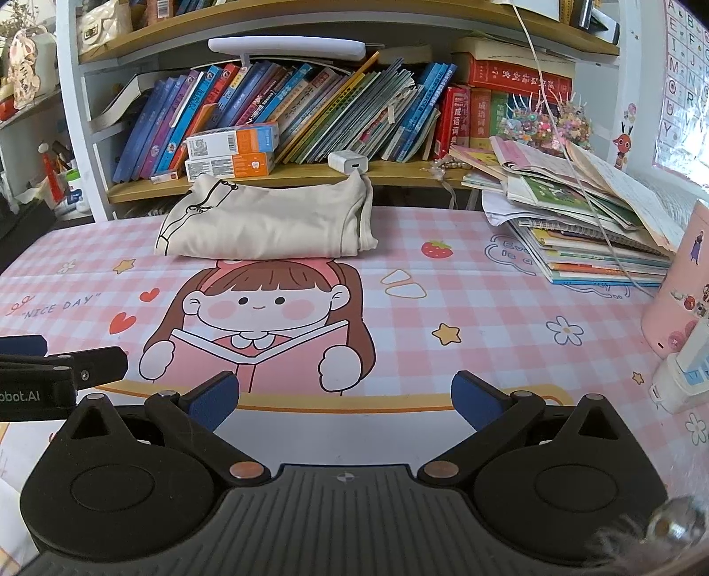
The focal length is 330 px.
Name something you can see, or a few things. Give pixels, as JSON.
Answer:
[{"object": "pink cup", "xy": [679, 284]}, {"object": "white charger", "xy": [348, 162]}]

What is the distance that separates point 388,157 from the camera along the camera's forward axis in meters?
0.523

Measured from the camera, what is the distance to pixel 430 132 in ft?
1.613

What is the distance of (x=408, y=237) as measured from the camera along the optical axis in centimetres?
39.9

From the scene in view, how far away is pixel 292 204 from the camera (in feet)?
1.299

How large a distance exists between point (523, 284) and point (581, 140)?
33.8cm

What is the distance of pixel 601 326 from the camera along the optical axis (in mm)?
265

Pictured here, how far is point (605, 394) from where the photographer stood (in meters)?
0.204

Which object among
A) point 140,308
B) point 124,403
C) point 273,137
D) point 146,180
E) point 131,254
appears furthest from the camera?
point 146,180

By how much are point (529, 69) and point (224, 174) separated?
0.545 metres

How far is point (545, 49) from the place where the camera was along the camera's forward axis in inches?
14.17

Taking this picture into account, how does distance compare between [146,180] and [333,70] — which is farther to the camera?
[146,180]

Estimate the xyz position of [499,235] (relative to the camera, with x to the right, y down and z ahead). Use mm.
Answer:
(209, -81, 406)

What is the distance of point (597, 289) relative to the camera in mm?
311

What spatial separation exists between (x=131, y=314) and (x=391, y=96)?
0.468 meters

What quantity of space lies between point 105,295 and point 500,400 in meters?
0.403

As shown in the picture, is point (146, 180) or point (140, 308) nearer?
point (140, 308)

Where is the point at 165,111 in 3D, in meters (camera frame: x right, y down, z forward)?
(-0.315, -0.326, 0.457)
